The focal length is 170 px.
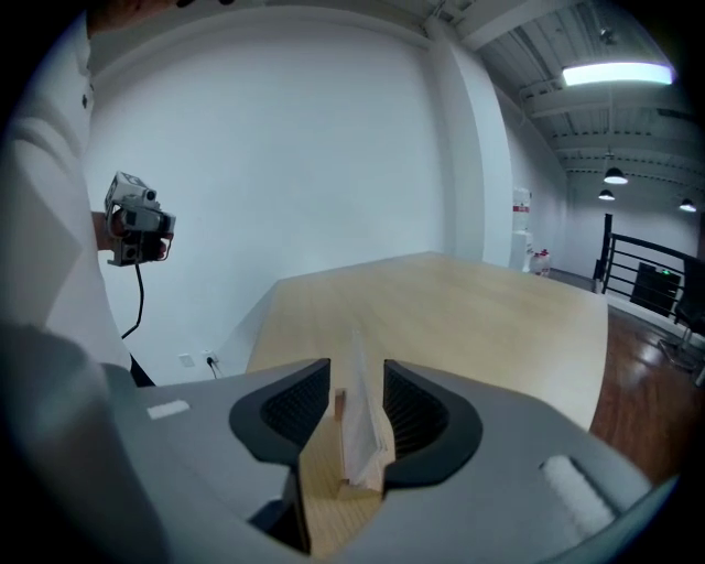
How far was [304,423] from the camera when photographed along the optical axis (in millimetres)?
80

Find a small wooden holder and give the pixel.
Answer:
(338,403)

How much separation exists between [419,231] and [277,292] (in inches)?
36.98

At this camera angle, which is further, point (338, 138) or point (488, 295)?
point (338, 138)

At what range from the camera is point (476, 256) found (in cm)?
105.0

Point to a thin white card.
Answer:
[358, 425]

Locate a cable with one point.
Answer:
(141, 291)

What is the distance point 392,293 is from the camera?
0.539 m

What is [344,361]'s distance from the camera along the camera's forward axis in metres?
0.285

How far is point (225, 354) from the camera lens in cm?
86.6

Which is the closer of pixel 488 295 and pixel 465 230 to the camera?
pixel 488 295

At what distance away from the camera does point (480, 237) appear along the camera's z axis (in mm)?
980

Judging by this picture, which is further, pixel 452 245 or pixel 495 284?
pixel 452 245

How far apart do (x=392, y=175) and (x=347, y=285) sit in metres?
0.742

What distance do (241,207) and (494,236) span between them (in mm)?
1624

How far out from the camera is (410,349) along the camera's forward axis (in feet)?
0.956

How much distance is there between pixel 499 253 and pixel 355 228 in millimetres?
1173

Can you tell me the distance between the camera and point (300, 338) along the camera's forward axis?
0.368 metres

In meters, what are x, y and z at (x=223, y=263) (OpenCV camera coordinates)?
(-0.694, -0.086, 0.748)

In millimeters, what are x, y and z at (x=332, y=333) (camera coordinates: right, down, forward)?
(-51, 125, 377)
